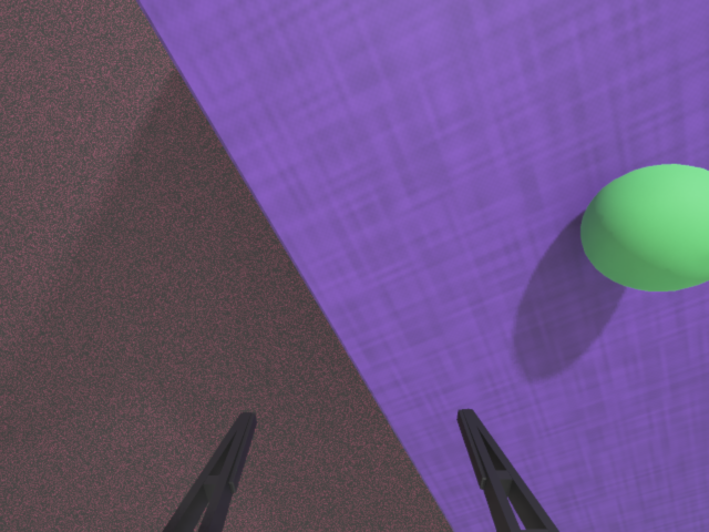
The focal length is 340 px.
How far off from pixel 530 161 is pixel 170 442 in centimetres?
167.2

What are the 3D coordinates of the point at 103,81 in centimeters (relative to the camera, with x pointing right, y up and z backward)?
(-64.8, 47.6, -88.4)

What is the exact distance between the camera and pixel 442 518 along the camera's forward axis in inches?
63.63

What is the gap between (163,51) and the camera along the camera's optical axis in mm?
860

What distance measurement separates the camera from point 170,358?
1230 millimetres

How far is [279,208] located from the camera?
17.9 centimetres

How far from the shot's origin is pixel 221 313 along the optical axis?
1.159 meters

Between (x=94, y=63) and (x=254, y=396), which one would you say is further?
(x=254, y=396)

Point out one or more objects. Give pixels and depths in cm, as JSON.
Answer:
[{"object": "ball", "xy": [650, 228], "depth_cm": 13.6}]

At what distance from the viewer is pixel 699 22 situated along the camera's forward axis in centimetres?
14.9

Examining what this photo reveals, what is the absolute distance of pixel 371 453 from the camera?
1.438m

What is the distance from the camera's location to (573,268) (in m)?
0.195

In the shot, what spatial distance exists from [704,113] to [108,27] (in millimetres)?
1145

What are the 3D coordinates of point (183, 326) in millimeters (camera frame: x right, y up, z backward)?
(-589, -208, -1178)

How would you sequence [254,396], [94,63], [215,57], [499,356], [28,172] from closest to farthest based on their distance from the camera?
[215,57]
[499,356]
[94,63]
[28,172]
[254,396]

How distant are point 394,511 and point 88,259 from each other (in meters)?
1.632

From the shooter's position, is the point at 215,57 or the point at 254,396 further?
the point at 254,396

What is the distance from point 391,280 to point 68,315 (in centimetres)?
138.3
